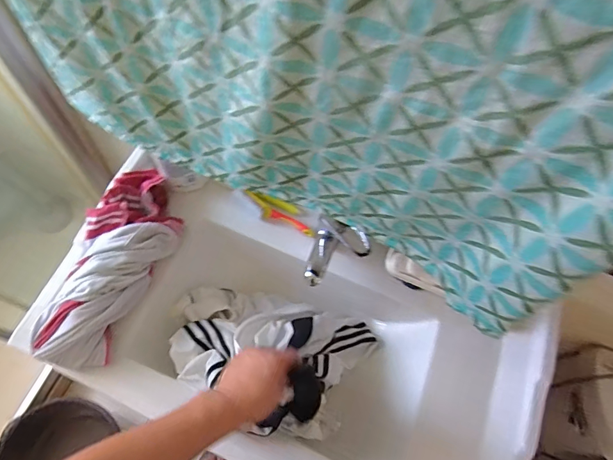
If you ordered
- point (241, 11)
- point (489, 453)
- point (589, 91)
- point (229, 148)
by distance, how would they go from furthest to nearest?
point (489, 453) > point (229, 148) > point (241, 11) > point (589, 91)

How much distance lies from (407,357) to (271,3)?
0.642m

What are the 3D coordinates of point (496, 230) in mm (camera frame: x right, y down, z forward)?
(165, 1, 383)

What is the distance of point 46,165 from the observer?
4.909 ft

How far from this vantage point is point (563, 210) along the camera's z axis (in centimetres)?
31.3

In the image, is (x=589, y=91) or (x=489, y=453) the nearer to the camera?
(x=589, y=91)

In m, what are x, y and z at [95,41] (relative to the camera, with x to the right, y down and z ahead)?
(-0.209, -0.186, 0.391)

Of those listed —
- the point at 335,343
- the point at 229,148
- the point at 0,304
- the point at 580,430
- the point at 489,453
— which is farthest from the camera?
the point at 0,304

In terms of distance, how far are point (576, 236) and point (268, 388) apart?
36.9 cm

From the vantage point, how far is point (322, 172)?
44.6 cm

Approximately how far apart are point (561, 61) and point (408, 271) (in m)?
0.499

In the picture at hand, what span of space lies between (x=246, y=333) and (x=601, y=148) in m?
0.548

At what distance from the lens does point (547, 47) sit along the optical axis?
0.241 meters

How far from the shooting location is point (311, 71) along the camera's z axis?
32.8 cm

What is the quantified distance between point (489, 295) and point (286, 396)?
33.1cm

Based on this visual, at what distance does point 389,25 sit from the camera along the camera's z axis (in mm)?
272

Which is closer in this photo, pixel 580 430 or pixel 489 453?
pixel 489 453

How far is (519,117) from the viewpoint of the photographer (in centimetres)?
28.5

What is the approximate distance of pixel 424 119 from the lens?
12.79 inches

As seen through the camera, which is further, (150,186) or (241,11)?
(150,186)

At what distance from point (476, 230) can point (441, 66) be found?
0.177 m

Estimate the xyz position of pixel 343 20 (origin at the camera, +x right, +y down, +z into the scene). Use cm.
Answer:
(2.4, -14.0, 28.0)

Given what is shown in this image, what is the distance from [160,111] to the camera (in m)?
0.462
